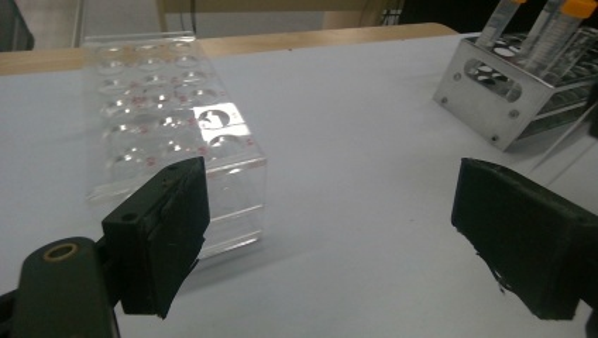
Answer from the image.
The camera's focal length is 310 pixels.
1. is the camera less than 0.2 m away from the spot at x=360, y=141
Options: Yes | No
No
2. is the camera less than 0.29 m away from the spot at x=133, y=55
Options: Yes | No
Yes
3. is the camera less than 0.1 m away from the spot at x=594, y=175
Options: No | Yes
No
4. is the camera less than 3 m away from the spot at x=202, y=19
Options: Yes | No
Yes
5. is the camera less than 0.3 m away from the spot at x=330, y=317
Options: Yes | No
Yes
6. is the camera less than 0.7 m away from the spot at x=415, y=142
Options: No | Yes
Yes
